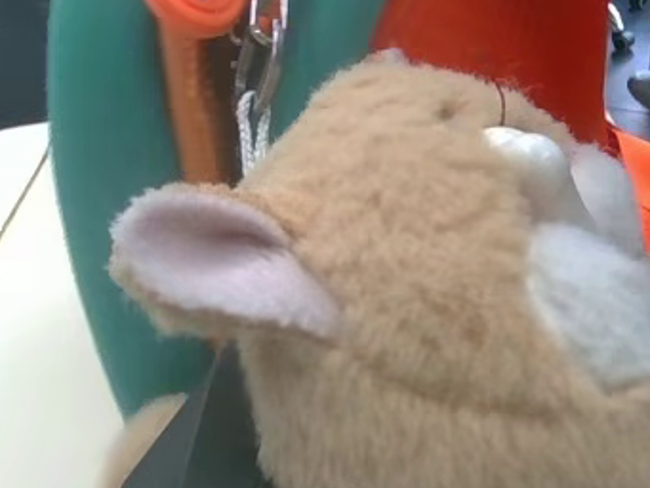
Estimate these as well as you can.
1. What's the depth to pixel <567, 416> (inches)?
2.2 inches
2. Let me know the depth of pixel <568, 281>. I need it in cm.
6.0 centimetres
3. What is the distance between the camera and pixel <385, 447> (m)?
0.056 metres
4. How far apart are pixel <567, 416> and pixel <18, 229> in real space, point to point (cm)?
50.1 centimetres
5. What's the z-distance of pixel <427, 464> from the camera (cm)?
5.5 centimetres
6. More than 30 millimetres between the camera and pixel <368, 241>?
yep
